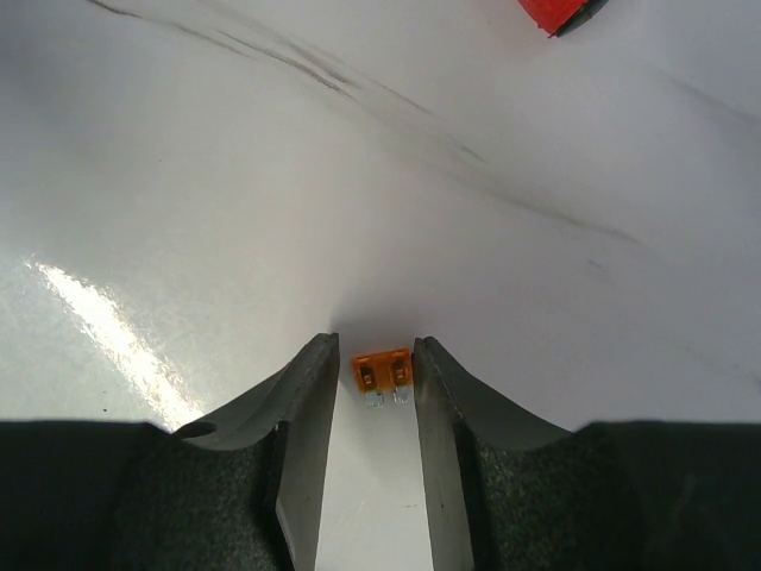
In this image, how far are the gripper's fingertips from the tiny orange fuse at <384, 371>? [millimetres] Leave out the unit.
11

